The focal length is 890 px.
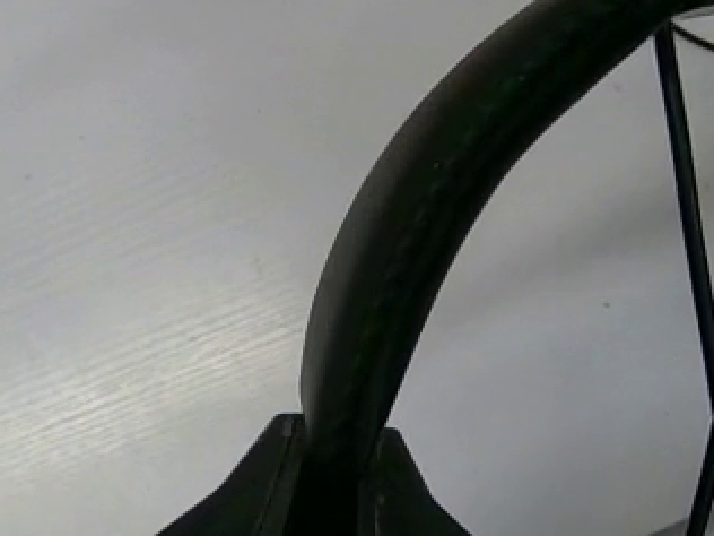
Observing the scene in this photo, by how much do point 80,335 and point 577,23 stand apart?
1.065 ft

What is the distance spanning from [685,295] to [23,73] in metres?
0.320

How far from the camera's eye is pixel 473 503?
1.295 ft

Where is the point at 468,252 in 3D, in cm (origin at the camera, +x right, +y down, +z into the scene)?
(5.1, -0.7, 40.8)

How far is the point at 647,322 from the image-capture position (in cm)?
40.6

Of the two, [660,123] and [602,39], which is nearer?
[602,39]

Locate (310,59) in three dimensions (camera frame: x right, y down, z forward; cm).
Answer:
(-2.1, -9.5, 41.8)

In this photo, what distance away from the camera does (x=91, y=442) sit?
395mm

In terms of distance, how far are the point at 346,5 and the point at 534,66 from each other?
31.7 cm

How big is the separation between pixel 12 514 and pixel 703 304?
12.76 inches

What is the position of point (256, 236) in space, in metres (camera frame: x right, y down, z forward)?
(-0.046, -0.014, 0.407)

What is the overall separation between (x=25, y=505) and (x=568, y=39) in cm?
35.0

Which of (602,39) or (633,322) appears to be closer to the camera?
(602,39)

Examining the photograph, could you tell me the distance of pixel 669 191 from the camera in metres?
0.413

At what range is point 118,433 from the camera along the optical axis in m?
0.396

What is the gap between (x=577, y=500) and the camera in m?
0.395

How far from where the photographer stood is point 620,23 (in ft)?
0.405

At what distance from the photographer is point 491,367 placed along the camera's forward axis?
15.82 inches

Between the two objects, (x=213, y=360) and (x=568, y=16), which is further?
(x=213, y=360)

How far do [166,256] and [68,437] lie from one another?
9.2cm

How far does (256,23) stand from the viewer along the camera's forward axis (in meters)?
0.419
